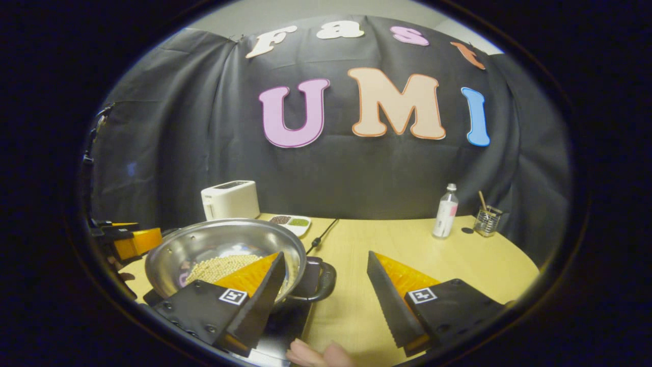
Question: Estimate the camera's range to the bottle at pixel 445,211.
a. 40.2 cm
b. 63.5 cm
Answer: a. 40.2 cm

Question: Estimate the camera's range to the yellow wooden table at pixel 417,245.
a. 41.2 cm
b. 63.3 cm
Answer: a. 41.2 cm

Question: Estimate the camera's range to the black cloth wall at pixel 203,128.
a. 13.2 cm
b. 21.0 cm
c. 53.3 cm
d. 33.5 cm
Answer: c. 53.3 cm

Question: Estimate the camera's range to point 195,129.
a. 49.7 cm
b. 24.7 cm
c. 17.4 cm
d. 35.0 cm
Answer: a. 49.7 cm

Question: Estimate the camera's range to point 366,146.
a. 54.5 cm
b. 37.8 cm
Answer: a. 54.5 cm

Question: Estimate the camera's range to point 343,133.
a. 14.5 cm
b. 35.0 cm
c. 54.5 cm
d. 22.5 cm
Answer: c. 54.5 cm

